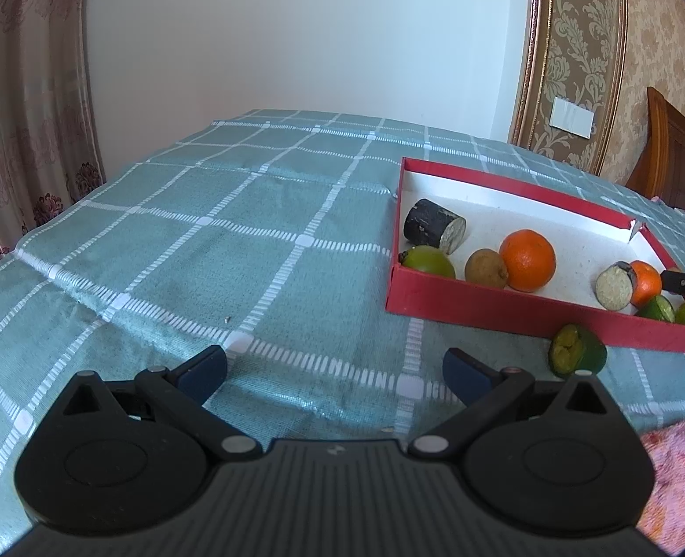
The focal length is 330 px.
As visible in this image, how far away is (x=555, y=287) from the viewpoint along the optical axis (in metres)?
0.212

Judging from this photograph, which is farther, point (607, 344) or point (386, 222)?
point (386, 222)

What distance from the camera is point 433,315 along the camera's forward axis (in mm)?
179

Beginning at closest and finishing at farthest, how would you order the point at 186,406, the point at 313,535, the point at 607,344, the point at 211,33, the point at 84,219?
the point at 313,535, the point at 186,406, the point at 607,344, the point at 84,219, the point at 211,33

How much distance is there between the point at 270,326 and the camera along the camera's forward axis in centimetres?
17.0

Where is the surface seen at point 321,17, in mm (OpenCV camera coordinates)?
(-47, -629, 608)

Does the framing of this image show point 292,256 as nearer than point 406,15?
Yes

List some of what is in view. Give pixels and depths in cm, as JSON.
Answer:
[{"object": "checked teal tablecloth", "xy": [238, 237], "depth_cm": 23.4}]

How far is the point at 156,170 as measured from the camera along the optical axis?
33.3 centimetres

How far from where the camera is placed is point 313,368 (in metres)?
0.152

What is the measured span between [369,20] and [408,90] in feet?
0.696

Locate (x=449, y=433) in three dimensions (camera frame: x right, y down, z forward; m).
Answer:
(0.024, 0.035, 0.065)

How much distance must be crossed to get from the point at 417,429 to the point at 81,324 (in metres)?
0.195

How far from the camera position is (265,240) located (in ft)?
0.769

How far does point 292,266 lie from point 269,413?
105 mm

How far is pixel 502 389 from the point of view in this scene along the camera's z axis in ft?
0.268

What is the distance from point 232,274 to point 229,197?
0.373 ft

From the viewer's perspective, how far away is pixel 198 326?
16.4 cm
